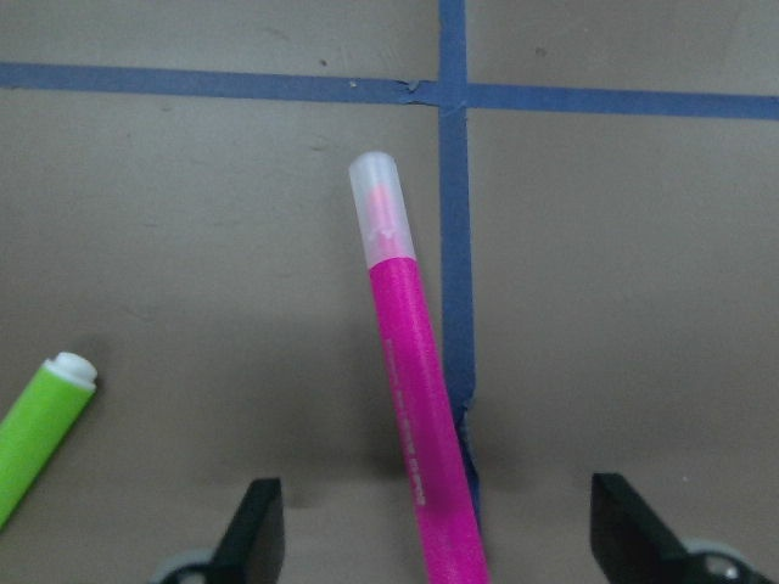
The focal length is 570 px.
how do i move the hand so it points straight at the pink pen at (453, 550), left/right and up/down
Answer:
You'd go 0.5cm to the right and 1.0cm down.
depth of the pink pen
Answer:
Estimated at 15.0cm.
